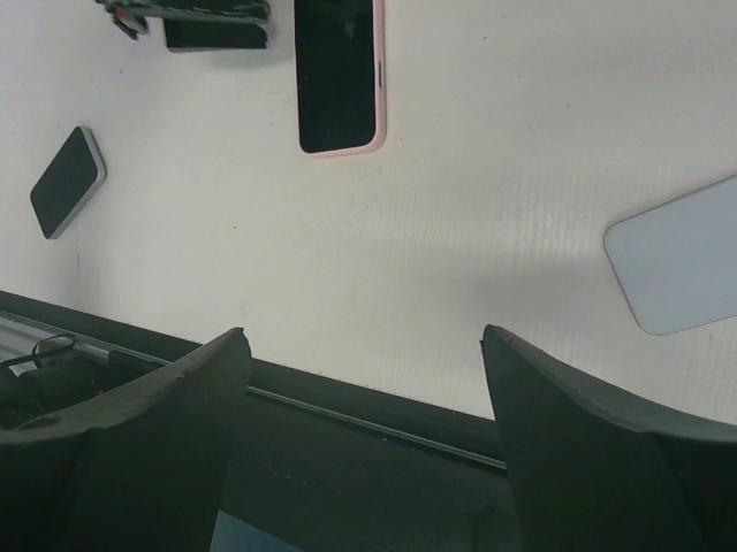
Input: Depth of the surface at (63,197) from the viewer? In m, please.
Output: 0.525 m.
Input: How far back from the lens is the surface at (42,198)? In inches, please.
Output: 21.6 in.
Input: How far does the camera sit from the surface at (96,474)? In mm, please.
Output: 66 mm.
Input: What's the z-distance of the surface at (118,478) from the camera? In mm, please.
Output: 72 mm.
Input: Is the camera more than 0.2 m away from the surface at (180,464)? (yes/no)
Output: No.
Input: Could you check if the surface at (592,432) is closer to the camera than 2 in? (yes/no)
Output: No.
